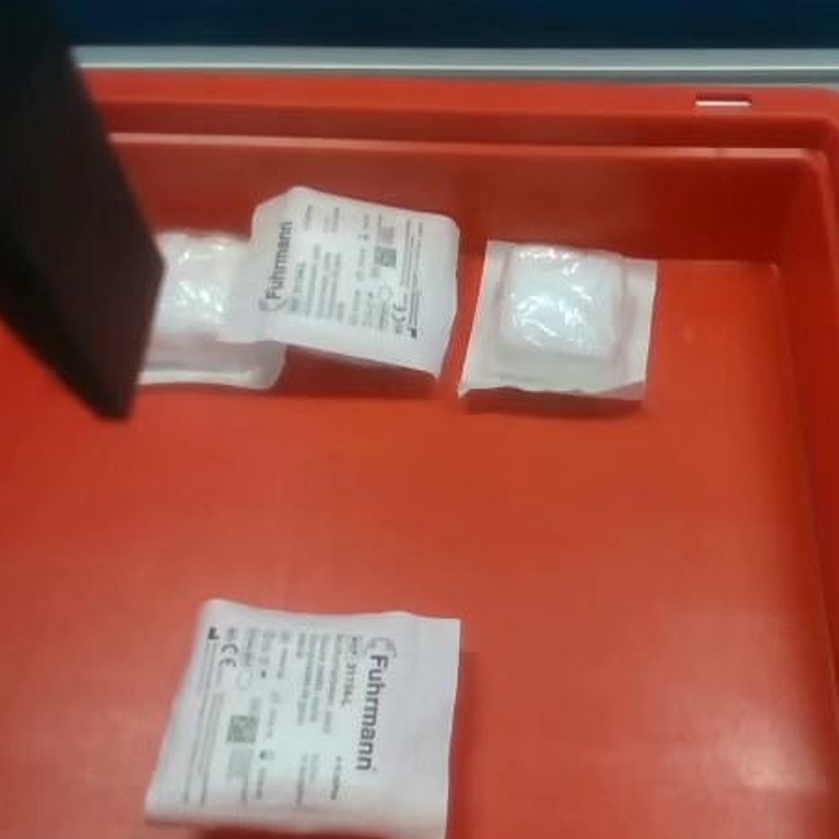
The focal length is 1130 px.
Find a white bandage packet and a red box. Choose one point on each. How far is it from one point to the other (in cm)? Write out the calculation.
White bandage packet: pixel (310, 723), depth ≈ 34.5 cm
Red box: pixel (726, 675), depth ≈ 39.1 cm
Gap in the image plane ≈ 13.4 cm
Depth gap = 39.1 - 34.5 = 4.6 cm
Total distance = √(gap in the image plane² + depth gap²) = √(13.4² + 4.6²) = 14.2 cm
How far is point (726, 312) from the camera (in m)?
0.47
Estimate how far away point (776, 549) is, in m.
0.42
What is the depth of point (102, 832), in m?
0.36
